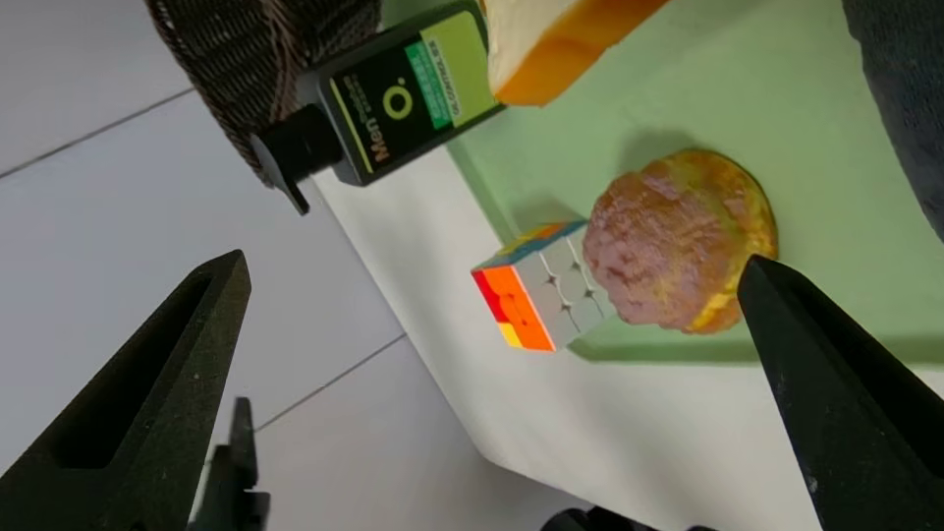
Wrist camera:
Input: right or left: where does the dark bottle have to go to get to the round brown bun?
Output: right
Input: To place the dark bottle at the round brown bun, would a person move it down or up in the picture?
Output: down
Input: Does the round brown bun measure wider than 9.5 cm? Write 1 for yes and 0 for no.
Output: 0
